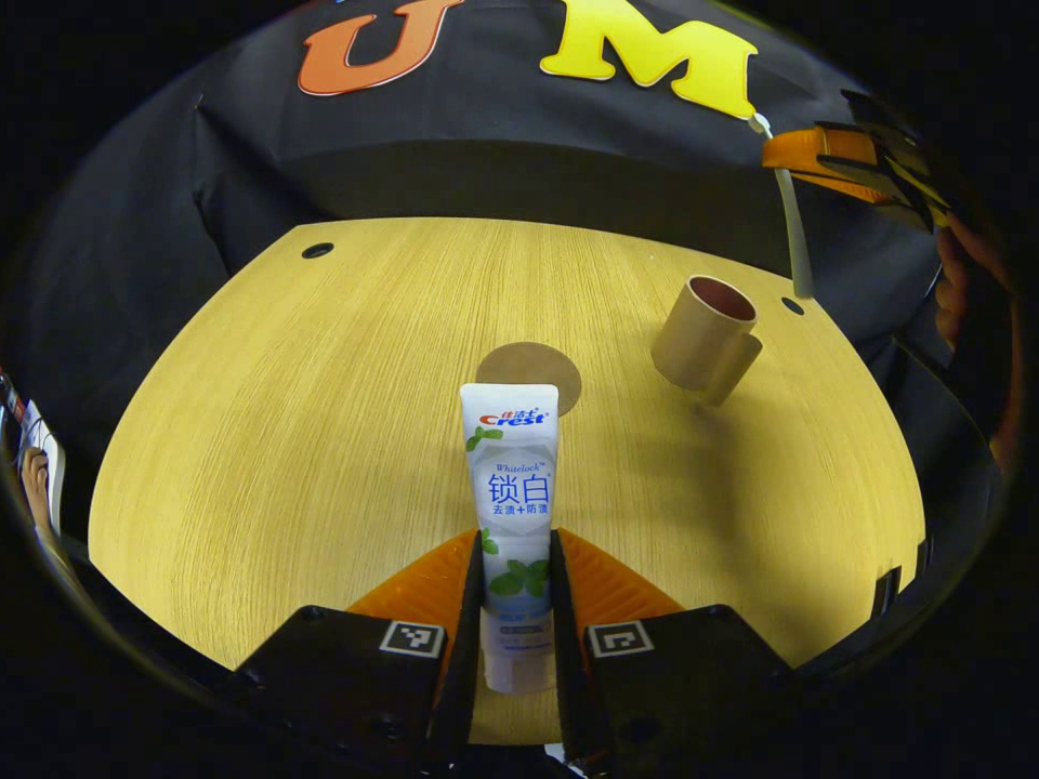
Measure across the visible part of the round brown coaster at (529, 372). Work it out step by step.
Physical span ≈ 9.0 cm
Edges: (487, 353), (581, 391)
Apparent span = sqrt((581 - 487)^2 + (391 - 353)^2) = 101 px
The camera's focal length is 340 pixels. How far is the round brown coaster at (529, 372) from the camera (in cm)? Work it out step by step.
Depth = focal length * physical span / apparent span = 340 * 9.0 / 101 = 30.3 cm
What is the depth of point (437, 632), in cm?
6.5
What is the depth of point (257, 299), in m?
0.33
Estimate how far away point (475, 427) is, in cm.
13.0
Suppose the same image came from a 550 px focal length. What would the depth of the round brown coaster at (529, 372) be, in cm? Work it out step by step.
Depth = focal length * physical span / apparent span = 550 * 9.0 / 101 = 49.0 cm
